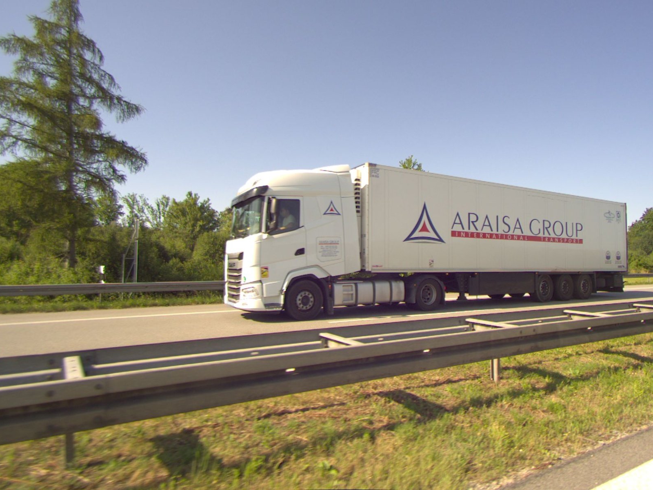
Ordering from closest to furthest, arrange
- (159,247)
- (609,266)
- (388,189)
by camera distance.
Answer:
(388,189) → (609,266) → (159,247)

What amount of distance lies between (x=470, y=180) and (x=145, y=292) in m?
11.4

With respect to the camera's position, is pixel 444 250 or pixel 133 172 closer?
pixel 444 250

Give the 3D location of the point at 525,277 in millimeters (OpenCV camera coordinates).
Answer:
(7100, 1118, 13853)

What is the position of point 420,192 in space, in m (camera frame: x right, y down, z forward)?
(2.81, -1.48, 11.76)

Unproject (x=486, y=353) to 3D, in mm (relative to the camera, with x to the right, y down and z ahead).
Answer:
(1630, 1061, 3971)

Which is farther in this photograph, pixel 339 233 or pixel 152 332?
pixel 339 233

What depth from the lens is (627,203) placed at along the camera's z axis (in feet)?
56.7

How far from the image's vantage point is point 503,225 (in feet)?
44.0

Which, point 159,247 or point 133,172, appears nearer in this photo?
point 133,172

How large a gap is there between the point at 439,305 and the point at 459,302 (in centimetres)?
137

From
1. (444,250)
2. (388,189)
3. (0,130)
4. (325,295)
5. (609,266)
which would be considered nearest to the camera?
(325,295)

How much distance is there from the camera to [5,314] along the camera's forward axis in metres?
12.1

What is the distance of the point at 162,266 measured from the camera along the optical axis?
60.2 ft

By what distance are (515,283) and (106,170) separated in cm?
1730

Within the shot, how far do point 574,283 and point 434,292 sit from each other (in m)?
7.45

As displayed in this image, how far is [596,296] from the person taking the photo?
16064 mm

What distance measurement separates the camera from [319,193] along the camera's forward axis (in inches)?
411

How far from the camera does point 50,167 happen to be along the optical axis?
16340mm

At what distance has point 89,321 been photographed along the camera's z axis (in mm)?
11155

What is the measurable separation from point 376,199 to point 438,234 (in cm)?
241

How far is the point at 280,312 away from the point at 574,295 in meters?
11.7

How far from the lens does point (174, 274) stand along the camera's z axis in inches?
690
